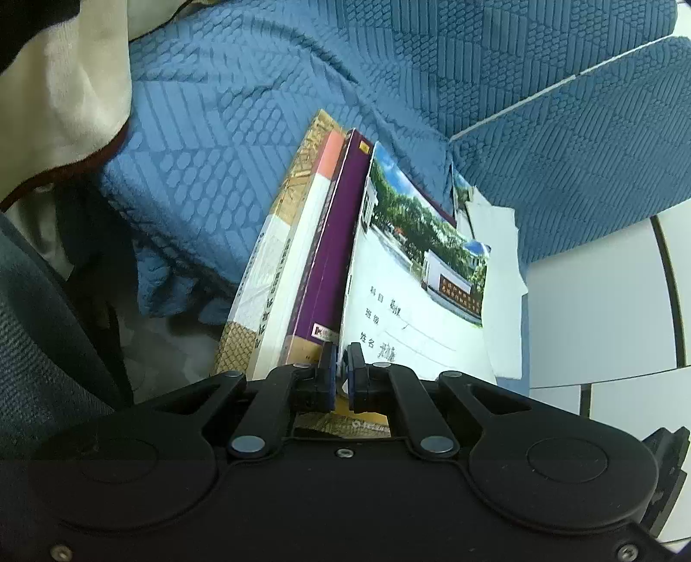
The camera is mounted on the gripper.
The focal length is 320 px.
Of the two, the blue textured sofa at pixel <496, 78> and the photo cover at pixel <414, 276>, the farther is the blue textured sofa.
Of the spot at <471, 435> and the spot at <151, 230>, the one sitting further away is the spot at <151, 230>.
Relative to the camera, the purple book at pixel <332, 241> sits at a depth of 8 inches.
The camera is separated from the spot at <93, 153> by 5 inches.
